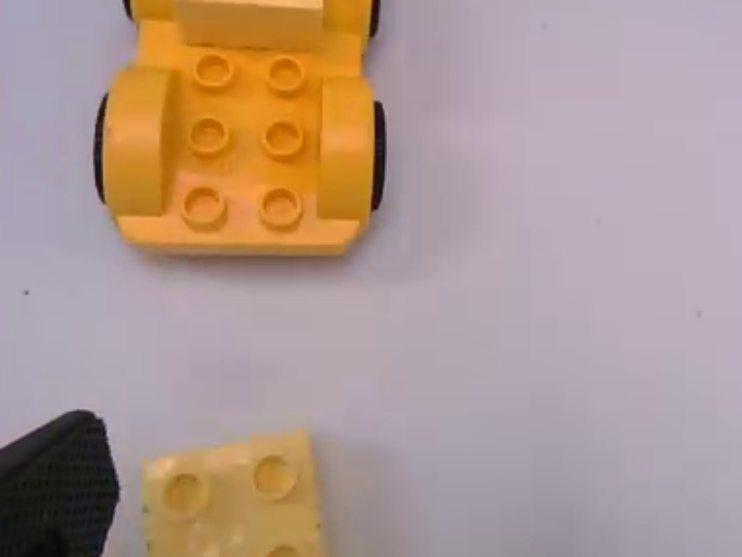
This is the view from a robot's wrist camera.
### How far is the block near column 241, row 532 from the tool's pointing line, up or down, in the wrist camera image?
A) down by 5 centimeters
B) up by 5 centimeters
A

### What's the approach-axis offset to the block near column 241, row 532 from the fingertips? Round it.
3 centimeters

### sideways offset the block near column 241, row 532 vs gripper
A) left by 4 centimeters
B) right by 4 centimeters
A

